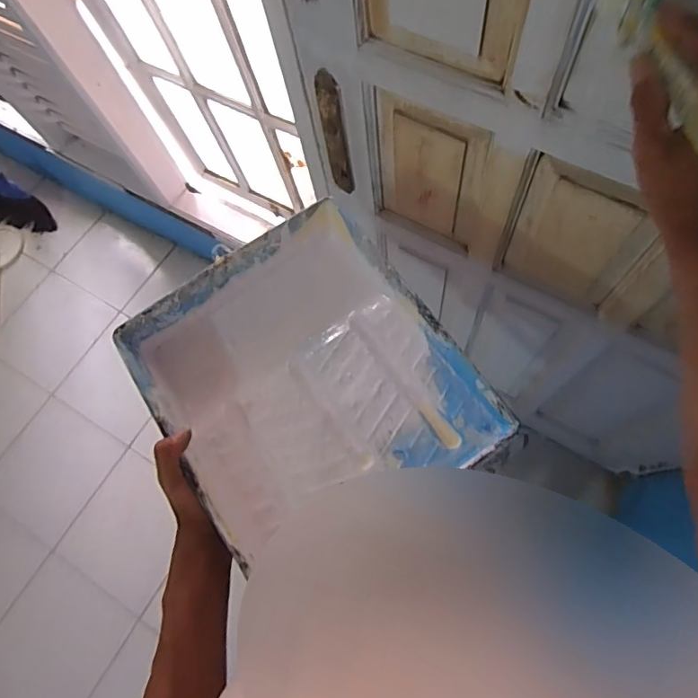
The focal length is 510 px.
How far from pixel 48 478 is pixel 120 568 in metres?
0.422

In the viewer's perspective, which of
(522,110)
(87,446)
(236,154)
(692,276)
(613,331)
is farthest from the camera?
(87,446)

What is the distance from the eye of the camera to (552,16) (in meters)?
0.397

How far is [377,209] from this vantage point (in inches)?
34.47

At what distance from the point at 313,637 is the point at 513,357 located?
79.3cm

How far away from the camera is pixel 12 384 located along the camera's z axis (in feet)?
5.961

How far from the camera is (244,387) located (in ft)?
1.954

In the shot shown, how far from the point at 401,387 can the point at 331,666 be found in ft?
0.858

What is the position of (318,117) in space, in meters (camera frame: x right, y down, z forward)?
(-0.043, -0.334, 0.709)

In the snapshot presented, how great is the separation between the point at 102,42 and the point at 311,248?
35.26 inches

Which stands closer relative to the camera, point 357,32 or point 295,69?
point 357,32

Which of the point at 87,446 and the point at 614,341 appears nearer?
the point at 614,341

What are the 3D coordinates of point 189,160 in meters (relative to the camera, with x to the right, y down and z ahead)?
(-0.463, -0.558, 1.481)

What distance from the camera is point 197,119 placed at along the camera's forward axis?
133.6 centimetres

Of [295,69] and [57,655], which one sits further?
[57,655]

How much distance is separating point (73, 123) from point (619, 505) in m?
2.025

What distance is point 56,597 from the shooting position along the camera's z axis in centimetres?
155.3

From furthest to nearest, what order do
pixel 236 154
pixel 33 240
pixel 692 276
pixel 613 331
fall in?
pixel 33 240
pixel 236 154
pixel 613 331
pixel 692 276

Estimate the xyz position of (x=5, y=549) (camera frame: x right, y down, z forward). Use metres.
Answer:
(-1.029, 0.593, 1.664)

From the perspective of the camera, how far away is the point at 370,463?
0.543 m

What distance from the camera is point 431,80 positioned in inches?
21.91

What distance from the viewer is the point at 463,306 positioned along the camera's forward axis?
1030 millimetres

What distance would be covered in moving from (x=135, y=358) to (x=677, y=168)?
531 millimetres
